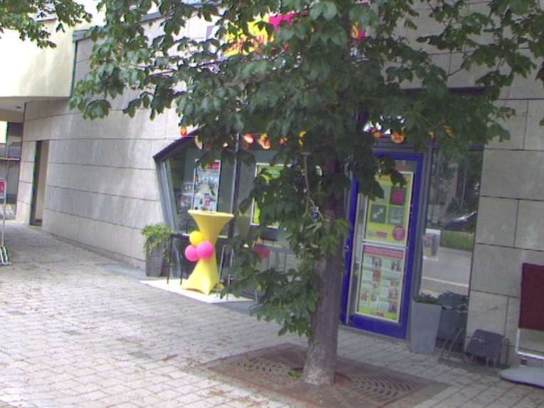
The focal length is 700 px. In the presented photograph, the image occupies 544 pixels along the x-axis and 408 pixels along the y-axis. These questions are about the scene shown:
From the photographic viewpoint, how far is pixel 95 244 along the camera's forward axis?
13.2 m

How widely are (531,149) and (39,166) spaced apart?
12.5 meters

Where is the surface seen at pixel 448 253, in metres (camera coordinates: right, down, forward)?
(2.04, 0.56, 8.35)

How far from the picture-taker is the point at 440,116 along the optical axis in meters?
5.49

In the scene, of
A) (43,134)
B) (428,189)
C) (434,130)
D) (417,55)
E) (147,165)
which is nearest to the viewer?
(417,55)

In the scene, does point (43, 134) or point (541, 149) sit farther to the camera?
point (43, 134)

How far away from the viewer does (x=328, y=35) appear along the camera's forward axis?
402cm

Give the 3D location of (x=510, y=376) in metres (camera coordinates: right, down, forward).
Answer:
(2.34, 1.64, 7.12)

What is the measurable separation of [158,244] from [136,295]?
66.4 inches

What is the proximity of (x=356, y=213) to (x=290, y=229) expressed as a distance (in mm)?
3462

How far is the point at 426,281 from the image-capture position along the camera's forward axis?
8397mm

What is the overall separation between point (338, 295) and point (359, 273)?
3.42 metres

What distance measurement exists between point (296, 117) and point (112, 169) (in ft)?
27.4

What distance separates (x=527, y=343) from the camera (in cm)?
754

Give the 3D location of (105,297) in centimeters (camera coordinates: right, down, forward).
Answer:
(-218, 118, 900)

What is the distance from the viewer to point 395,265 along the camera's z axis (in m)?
8.72

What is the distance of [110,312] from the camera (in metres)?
8.22

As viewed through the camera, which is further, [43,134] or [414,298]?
[43,134]

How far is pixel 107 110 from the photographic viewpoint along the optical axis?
552 centimetres

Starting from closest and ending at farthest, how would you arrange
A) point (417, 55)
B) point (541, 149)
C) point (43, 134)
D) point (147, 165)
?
point (417, 55) → point (541, 149) → point (147, 165) → point (43, 134)

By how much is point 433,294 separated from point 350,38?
4931mm

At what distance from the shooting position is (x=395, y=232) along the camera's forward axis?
876cm

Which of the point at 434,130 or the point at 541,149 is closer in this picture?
the point at 434,130
